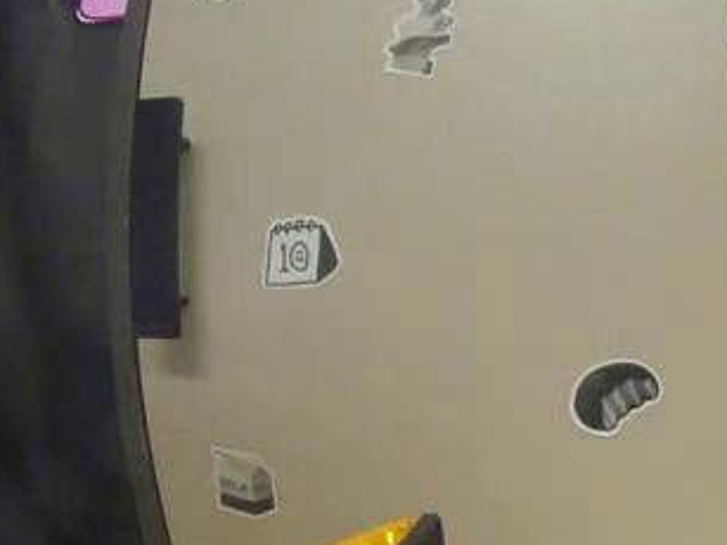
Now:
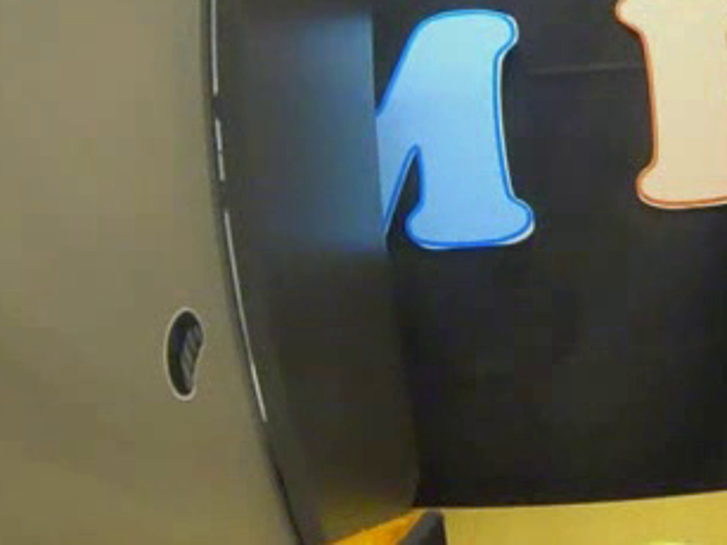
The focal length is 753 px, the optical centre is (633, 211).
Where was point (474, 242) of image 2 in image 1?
out of view
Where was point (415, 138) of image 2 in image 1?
hidden
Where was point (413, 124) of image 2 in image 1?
hidden
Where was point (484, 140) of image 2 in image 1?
out of view
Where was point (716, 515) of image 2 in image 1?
out of view
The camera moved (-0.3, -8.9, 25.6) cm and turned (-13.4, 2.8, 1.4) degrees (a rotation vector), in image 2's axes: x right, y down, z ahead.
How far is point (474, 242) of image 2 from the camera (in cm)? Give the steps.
Same point in image 1: out of view, so can't triangulate
Estimated depth ≈ 78.8 cm
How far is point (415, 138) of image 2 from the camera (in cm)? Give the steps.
Same point in image 1: hidden, so can't triangulate
Estimated depth ≈ 76.9 cm
